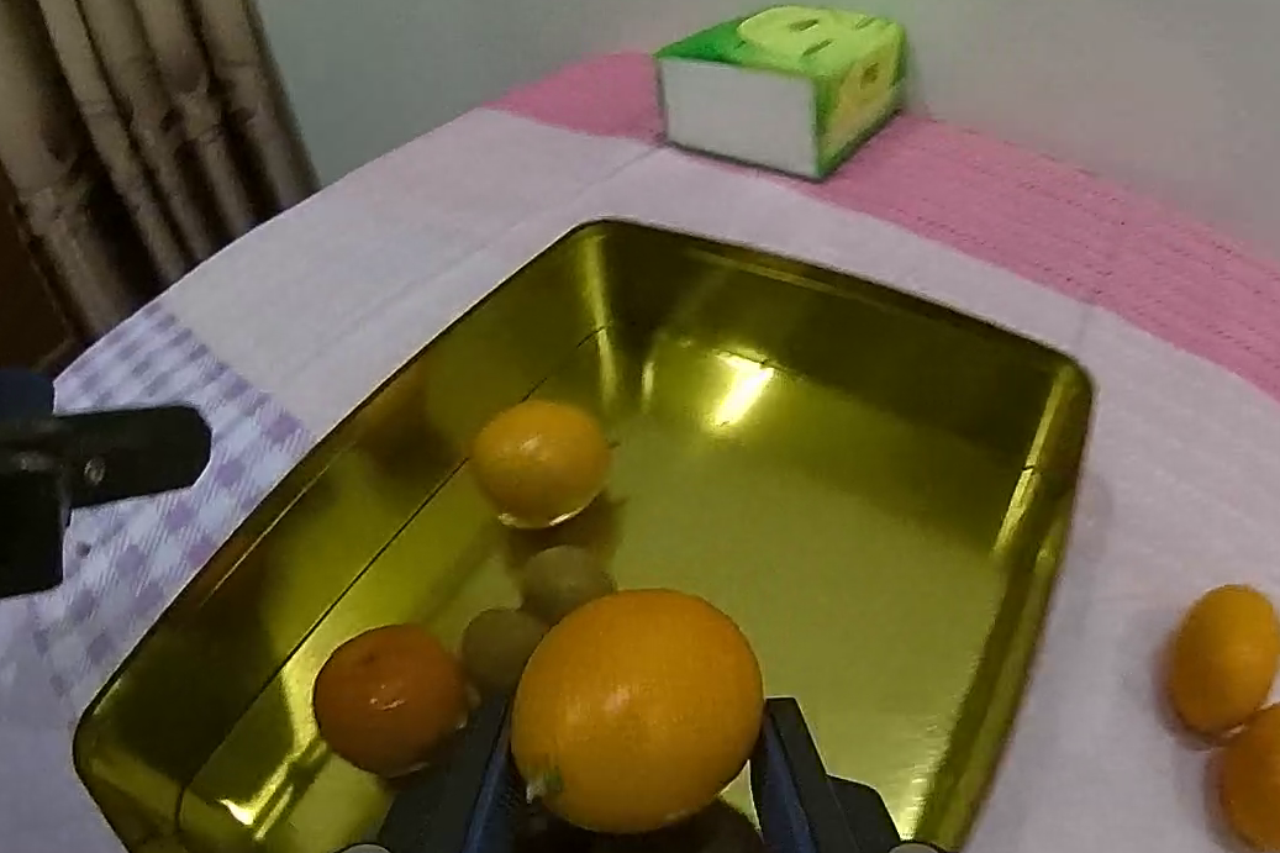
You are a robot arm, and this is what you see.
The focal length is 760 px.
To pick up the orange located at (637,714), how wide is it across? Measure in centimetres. Probably around 3.4 centimetres.
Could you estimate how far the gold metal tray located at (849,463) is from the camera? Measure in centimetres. 22.4 centimetres or so.
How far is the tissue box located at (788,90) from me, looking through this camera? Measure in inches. The tissue box located at (788,90) sits about 12.2 inches away.
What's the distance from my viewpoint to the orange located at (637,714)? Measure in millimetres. About 95 millimetres.
